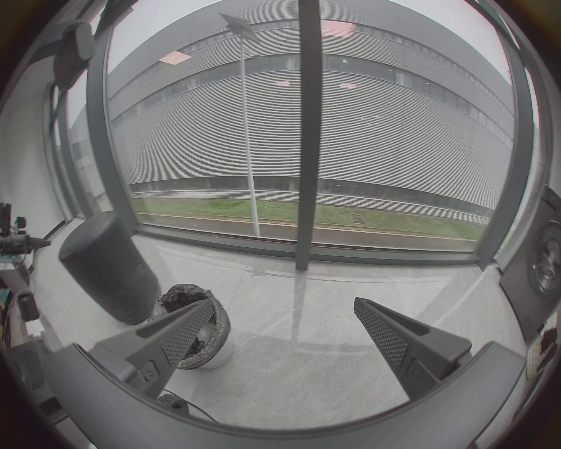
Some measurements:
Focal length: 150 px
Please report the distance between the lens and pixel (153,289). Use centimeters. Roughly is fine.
About 56 centimeters
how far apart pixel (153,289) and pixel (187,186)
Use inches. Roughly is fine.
About 24 inches
